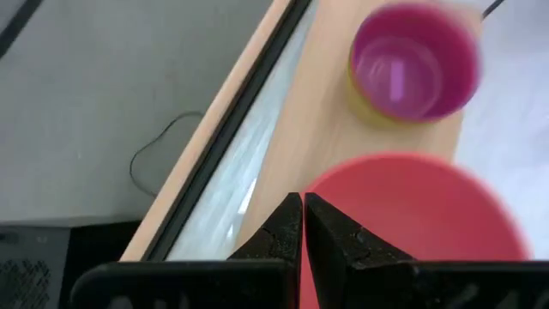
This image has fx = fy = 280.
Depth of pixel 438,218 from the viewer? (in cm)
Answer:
20.7 centimetres
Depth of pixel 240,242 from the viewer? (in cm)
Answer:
28.6 centimetres
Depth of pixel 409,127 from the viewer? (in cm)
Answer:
30.7 centimetres
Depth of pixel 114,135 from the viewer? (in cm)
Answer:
123.6 centimetres
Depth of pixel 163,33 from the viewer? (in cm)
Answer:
132.7 centimetres
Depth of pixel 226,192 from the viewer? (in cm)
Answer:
33.8 centimetres
